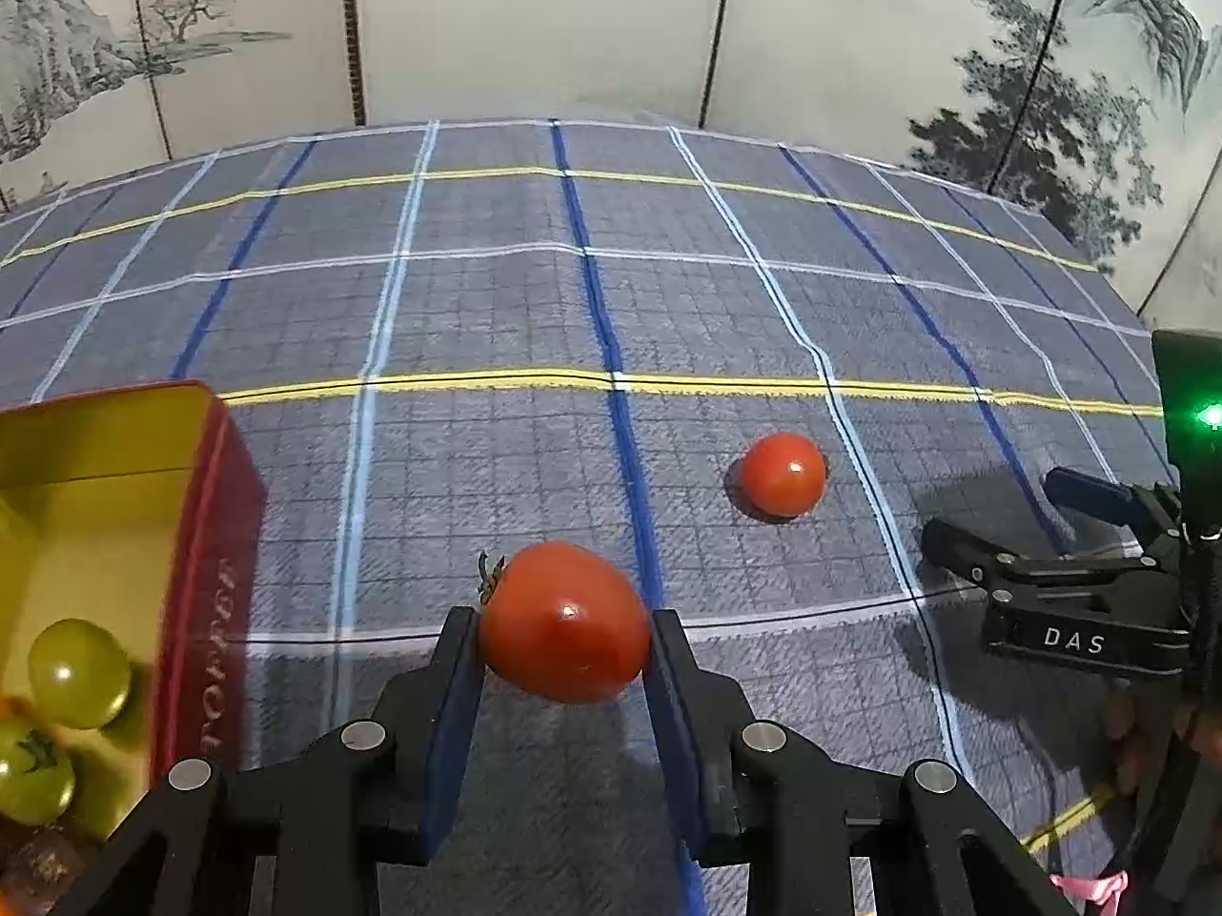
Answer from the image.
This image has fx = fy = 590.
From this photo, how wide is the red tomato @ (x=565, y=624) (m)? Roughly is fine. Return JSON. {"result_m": 0.03}
